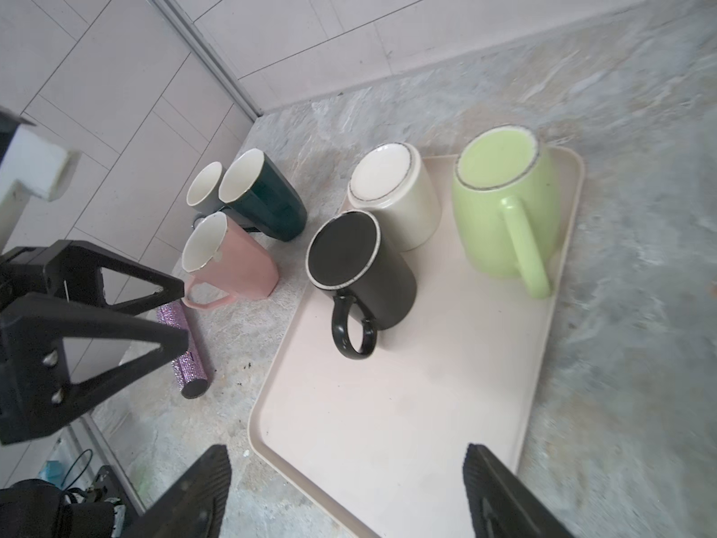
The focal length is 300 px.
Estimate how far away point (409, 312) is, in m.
0.320
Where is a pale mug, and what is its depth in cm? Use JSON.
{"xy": [223, 258], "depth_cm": 36.9}
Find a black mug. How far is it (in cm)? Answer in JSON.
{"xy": [358, 267], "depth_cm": 25.5}
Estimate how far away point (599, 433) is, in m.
0.211
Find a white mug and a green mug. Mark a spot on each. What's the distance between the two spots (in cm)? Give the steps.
White mug: at (391, 189), depth ≈ 29.0 cm
Green mug: at (504, 184), depth ≈ 20.6 cm
Gap in the image plane ≈ 6.8 cm
Depth gap = 29.0 - 20.6 = 8.4 cm
Distance = sqrt(gap in the image plane^2 + depth gap^2) = sqrt(6.8^2 + 8.4^2) = 10.8 cm
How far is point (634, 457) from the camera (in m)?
0.198
